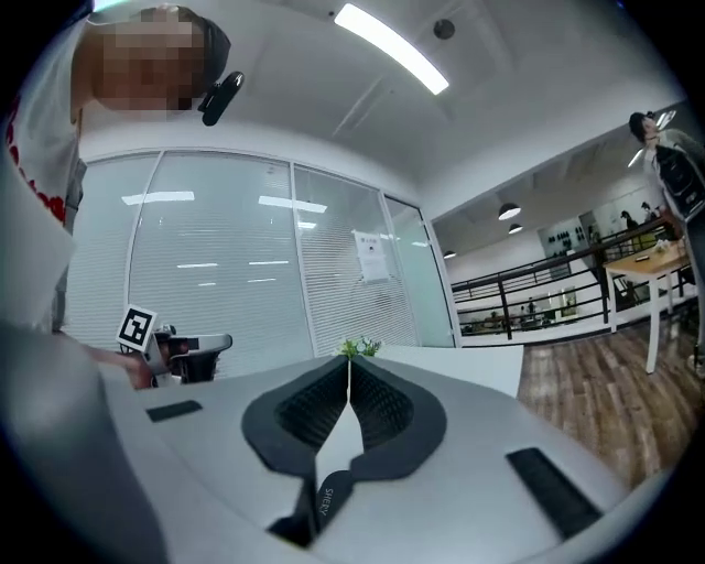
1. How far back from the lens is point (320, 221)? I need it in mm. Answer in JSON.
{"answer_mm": 1305}
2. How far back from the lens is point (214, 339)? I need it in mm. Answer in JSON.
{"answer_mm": 218}
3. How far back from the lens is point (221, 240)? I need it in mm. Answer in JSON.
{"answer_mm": 872}
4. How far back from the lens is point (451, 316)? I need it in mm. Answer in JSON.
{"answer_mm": 2167}
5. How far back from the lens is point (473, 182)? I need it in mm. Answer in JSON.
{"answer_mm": 1861}
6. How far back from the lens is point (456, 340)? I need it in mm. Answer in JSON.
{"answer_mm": 2091}
